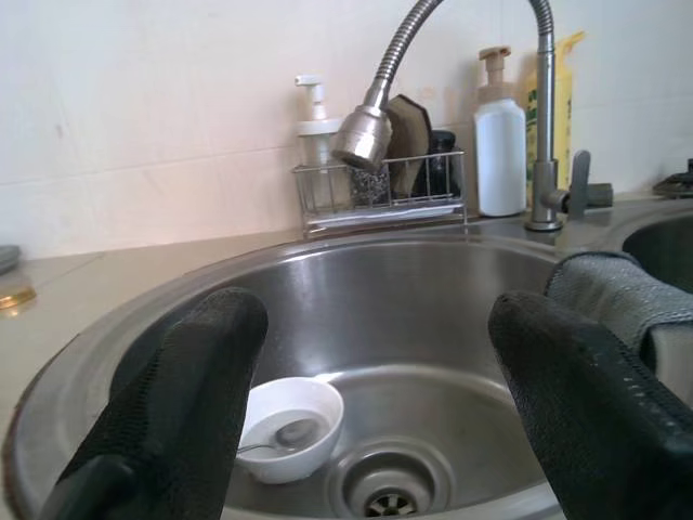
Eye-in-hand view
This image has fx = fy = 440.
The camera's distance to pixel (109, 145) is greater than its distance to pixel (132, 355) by 25.8 centimetres.
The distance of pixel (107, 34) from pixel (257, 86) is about 19.2 centimetres.
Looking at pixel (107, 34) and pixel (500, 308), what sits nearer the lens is pixel (500, 308).
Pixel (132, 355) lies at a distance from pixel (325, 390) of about 20.7 centimetres.
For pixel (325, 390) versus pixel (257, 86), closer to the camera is pixel (325, 390).
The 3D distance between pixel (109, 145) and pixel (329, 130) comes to 30.3 centimetres.
